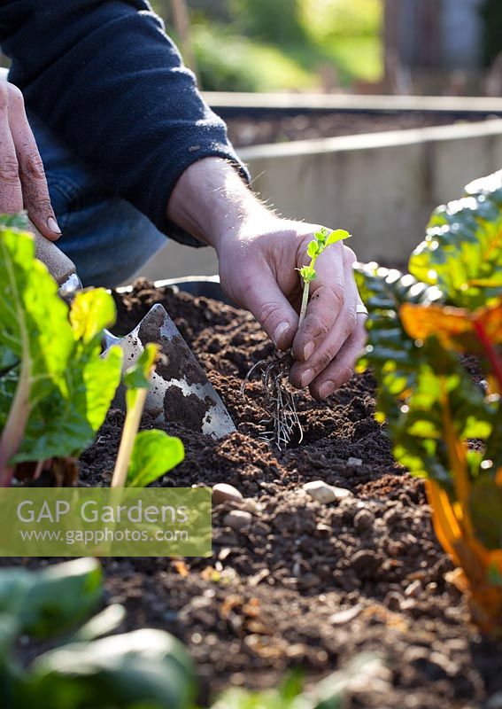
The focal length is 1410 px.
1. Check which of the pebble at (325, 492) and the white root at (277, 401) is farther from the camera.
the white root
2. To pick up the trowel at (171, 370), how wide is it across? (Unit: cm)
7.3cm
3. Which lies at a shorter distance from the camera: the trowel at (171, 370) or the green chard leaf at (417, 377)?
the green chard leaf
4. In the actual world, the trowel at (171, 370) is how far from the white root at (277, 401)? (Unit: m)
0.088m
